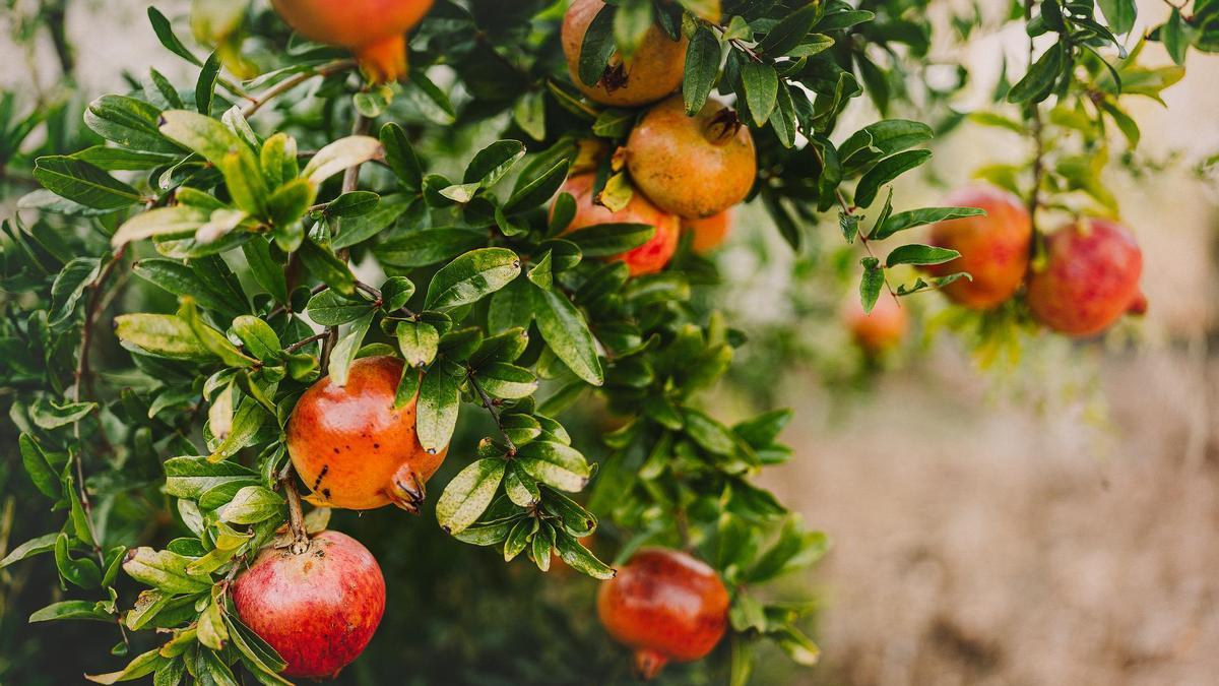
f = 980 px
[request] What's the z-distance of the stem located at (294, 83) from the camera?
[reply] 60.0 centimeters
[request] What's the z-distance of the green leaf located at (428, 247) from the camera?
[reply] 55.5 centimeters
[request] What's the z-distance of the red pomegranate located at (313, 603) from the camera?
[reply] 48.9 centimeters
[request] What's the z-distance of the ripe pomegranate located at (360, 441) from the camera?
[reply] 48.2 centimeters
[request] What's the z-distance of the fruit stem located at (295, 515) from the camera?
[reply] 50.4 centimeters
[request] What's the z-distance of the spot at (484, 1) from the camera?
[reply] 65.5 centimeters
